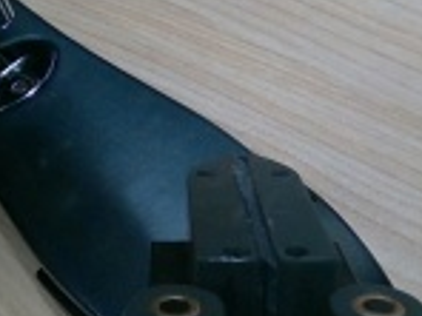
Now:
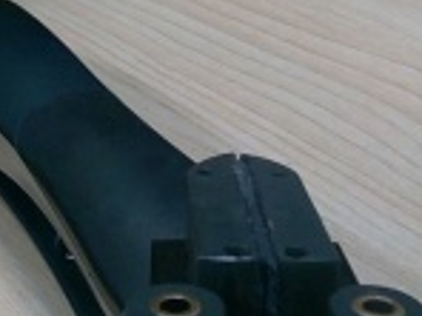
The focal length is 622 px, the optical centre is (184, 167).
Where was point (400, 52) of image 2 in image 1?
out of view
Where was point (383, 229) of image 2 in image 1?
[358, 61]
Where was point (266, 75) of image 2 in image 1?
out of view
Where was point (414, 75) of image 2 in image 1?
out of view
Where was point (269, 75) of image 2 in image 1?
out of view
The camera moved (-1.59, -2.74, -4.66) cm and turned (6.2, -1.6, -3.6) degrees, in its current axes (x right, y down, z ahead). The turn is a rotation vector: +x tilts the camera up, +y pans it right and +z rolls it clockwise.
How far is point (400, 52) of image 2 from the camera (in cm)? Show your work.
Same point in image 1: out of view, so can't triangulate
Depth by eye ≈ 26.7 cm
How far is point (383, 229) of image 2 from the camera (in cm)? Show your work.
Same point in image 1: (358, 61)
Lens distortion: small
Without the rotation = (358, 61) rotated by (-6.2, 1.6, 3.6) degrees = (379, 140)
Parallax in y = 140 - 229 = -89 px
Pixels from centre = 140 - 167 = -27 px
Depth = (focal length * move down - pixels from centre * move ahead) / parallax = (622 * (-2.74) - (-27) * (-4.66)) / (-89) = (-1704.28 - 125.82) / (-89) = -1830.1 / (-89) = 20.6 cm
